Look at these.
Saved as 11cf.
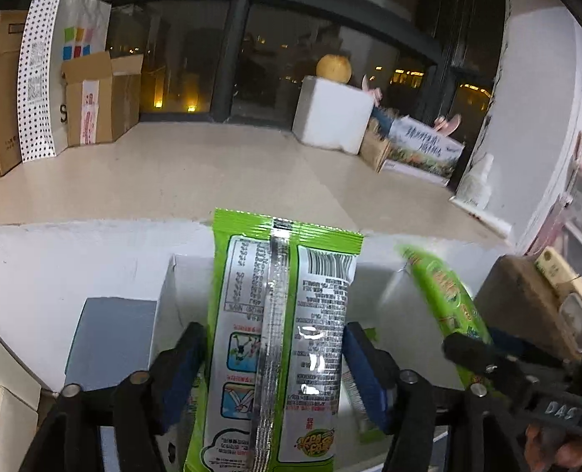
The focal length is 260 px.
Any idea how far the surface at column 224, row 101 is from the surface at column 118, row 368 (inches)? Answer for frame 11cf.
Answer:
27.4 inches
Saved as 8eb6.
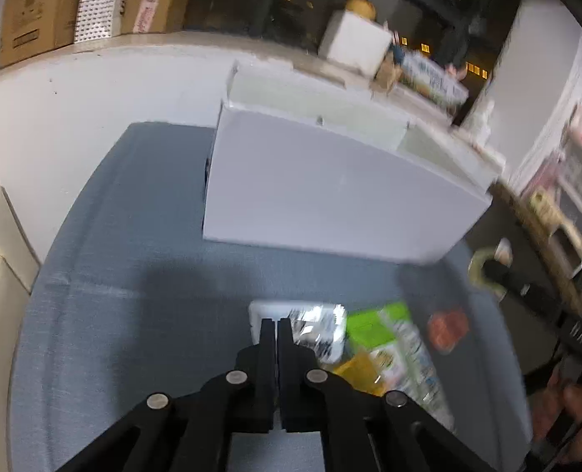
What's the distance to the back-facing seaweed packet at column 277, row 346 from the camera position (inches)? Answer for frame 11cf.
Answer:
3.8 inches
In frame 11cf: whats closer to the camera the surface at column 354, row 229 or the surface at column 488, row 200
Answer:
the surface at column 354, row 229
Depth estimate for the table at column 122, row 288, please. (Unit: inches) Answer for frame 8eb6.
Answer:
6.0 inches
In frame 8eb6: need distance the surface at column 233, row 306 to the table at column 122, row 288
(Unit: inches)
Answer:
3.4 inches
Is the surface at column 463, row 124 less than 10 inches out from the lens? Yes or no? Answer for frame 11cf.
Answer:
no
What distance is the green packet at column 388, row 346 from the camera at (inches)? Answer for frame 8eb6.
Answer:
7.1 inches
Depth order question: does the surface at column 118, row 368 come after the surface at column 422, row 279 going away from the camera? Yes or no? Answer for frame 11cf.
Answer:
no
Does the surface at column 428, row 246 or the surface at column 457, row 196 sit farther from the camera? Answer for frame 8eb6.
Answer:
the surface at column 428, row 246
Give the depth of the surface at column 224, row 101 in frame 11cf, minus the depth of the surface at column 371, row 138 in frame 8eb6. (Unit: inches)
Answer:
10.9 inches
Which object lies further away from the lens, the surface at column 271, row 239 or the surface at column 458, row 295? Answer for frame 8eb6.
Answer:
the surface at column 458, row 295
